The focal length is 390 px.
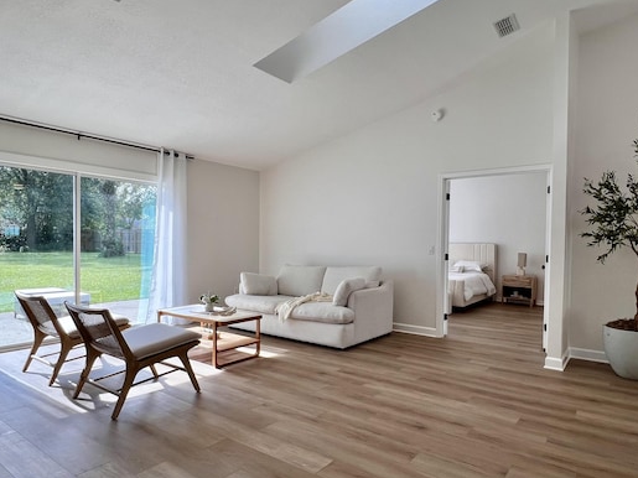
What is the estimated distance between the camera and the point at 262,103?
179 inches

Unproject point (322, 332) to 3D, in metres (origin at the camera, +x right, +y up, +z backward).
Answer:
(0.05, -1.03, -4.37)

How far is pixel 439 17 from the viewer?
3.49 m

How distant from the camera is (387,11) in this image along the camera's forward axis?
354 cm

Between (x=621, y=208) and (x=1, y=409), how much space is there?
16.9 ft

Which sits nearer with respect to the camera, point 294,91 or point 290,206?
point 294,91

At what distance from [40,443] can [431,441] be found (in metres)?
2.27

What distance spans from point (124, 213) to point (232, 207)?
1601 mm

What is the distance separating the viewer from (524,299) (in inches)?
282

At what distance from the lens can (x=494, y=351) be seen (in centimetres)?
423

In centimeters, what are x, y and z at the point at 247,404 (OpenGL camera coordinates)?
(-52, -120, -289)

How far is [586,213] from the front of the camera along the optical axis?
391cm

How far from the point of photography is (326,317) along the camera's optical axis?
430 centimetres

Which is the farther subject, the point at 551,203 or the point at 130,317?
the point at 130,317

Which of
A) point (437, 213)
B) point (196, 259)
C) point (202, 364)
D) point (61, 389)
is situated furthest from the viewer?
point (196, 259)

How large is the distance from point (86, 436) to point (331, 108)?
404 centimetres

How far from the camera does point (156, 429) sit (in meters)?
2.52

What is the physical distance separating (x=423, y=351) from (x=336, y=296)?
1.11 meters

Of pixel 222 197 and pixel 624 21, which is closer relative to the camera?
pixel 624 21

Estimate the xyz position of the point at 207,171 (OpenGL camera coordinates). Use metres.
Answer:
(-1.67, 1.02, -6.02)

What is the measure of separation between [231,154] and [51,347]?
10.7ft

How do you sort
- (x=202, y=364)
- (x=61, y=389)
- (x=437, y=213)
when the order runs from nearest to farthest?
(x=61, y=389), (x=202, y=364), (x=437, y=213)

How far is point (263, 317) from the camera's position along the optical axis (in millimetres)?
4896
